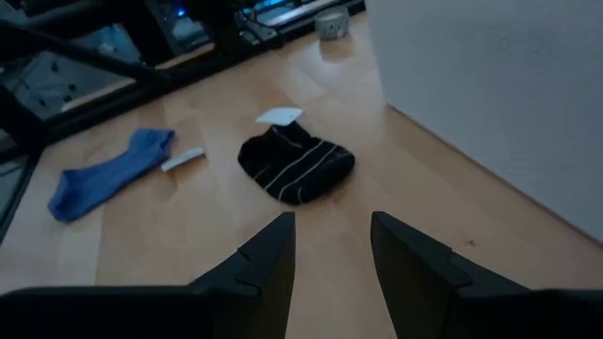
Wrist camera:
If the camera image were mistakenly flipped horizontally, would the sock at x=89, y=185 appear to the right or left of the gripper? right
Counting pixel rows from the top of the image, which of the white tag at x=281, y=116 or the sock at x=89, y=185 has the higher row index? the sock
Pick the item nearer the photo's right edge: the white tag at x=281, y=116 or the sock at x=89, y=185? the white tag
